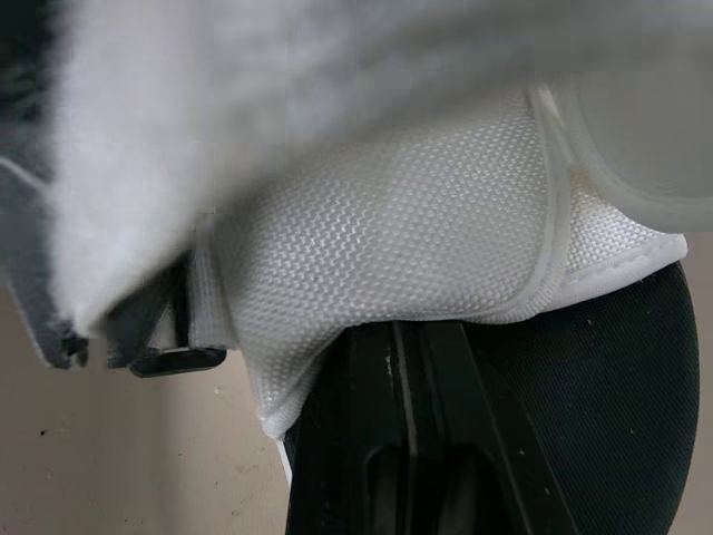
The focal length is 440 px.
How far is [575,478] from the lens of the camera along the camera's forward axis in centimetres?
8.6

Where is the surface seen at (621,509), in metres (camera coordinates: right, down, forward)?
(0.052, 0.047, 0.085)

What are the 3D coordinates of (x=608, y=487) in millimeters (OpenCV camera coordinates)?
(50, 43, 86)

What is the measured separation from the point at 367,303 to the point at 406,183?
0.02 meters

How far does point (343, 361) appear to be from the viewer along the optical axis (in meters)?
0.07

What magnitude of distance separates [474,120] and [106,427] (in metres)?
0.11

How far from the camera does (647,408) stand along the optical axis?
3.57 inches

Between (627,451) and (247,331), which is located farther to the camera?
(627,451)

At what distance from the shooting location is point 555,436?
0.288 ft

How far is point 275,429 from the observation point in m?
0.07

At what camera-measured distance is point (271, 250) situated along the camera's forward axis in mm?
66

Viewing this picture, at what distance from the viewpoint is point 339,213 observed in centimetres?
6.7

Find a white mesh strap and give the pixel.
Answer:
(401, 222)

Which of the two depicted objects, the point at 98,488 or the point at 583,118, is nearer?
the point at 583,118

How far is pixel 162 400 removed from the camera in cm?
10.7

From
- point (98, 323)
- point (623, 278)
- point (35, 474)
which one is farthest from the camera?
point (35, 474)

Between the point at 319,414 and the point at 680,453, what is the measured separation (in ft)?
0.25

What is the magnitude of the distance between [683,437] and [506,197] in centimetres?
6.5
